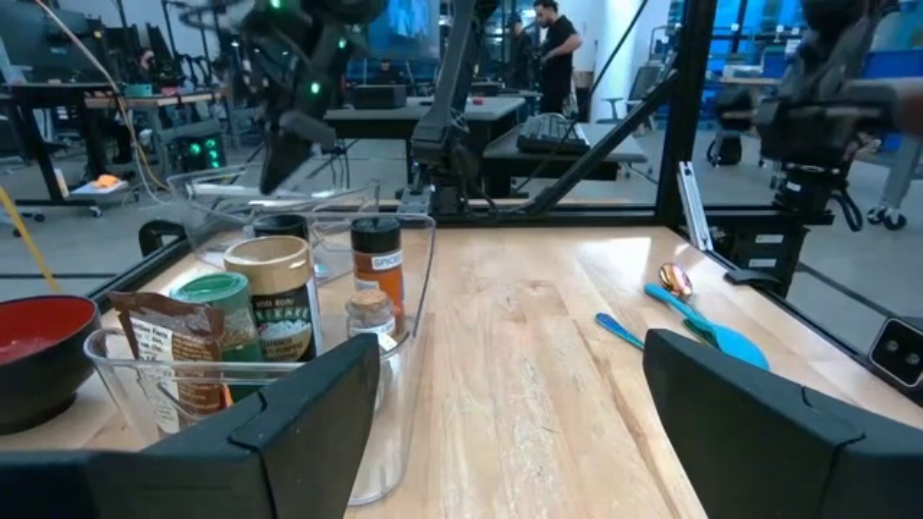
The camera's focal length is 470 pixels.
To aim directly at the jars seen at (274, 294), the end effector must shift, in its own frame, down.
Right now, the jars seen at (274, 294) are 25.8 cm from the gripper tips.
